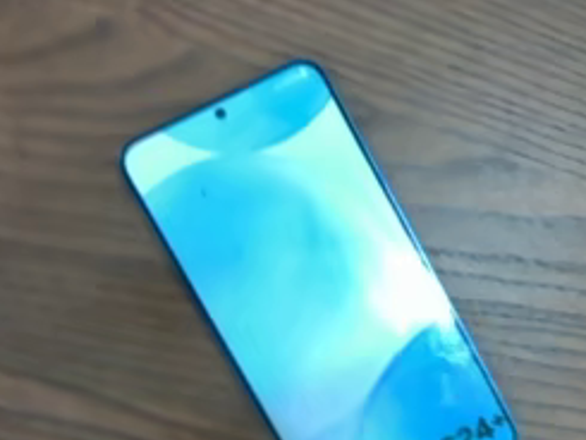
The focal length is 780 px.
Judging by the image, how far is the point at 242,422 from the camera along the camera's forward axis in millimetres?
283

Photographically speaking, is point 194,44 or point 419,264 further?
point 194,44

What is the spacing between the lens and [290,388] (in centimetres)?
27.4

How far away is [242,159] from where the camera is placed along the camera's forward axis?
0.919ft

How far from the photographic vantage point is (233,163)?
280 millimetres

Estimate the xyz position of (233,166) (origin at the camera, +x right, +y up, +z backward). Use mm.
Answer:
(-19, 18, -280)

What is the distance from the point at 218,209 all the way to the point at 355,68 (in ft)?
0.233

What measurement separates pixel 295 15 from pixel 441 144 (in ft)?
0.227

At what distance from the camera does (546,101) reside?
0.941ft

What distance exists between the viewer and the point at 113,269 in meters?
0.289

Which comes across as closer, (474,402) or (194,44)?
(474,402)

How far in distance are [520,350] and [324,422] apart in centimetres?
7.7

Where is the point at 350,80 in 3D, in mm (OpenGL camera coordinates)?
(22, 51, -291)

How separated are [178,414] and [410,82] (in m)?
0.145

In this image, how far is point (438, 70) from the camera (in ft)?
0.950

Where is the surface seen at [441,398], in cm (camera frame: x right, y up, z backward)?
(5.2, -6.3, -27.0)

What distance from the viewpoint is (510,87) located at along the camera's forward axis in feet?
0.944

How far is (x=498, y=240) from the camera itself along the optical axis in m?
0.284

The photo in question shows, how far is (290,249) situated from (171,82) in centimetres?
7.3

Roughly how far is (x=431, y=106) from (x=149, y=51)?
0.100 metres
